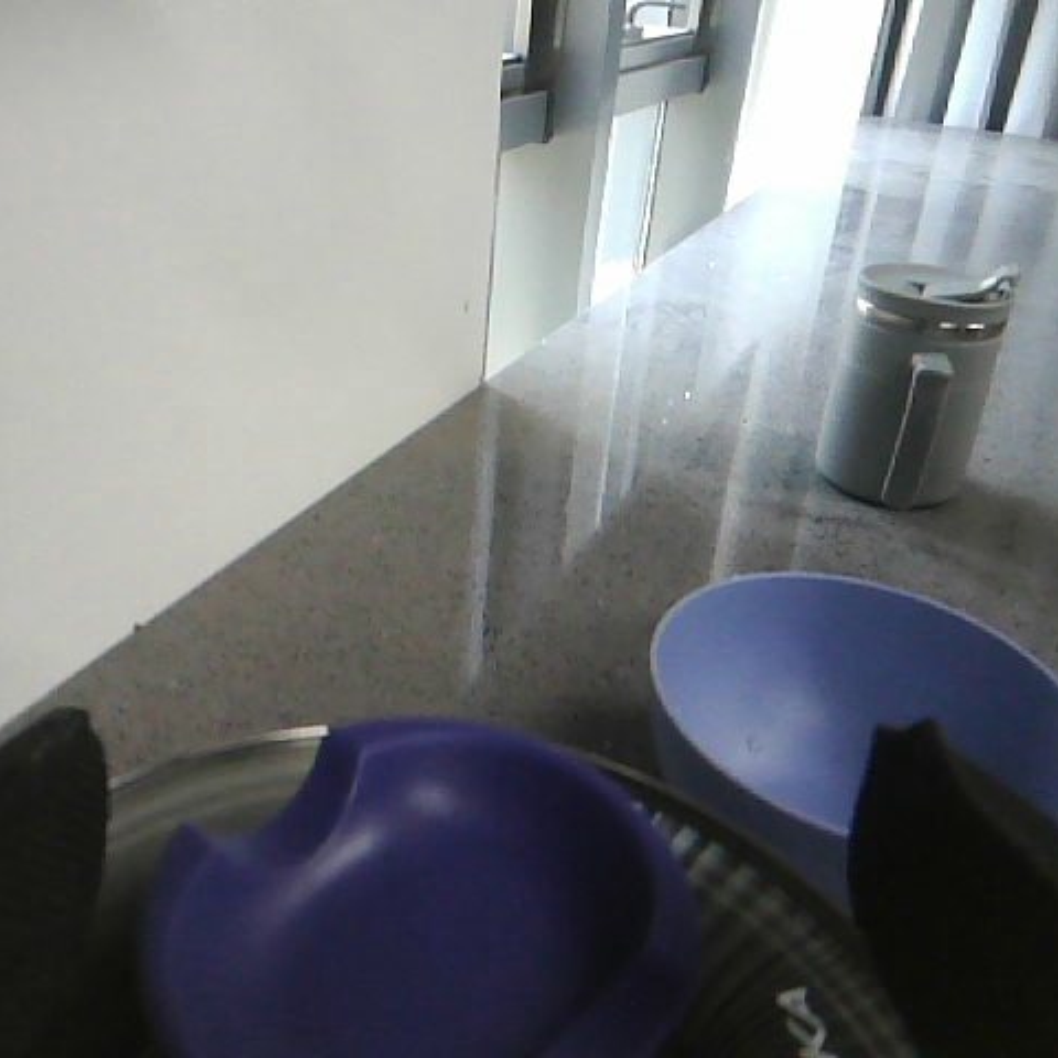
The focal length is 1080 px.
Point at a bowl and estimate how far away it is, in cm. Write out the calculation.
Location: (457, 891)
Edges: (153, 889), (688, 889)
Size in the image = 688 − 153 = 535 px
Physical size ≈ 6.3 cm
Distance from the camera = focal length × physical size / size in the image = 1080 × 6.3 / 535 = 12.7 cm
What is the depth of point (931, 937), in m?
0.094
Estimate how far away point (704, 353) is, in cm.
85.2
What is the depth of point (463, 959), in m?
0.125
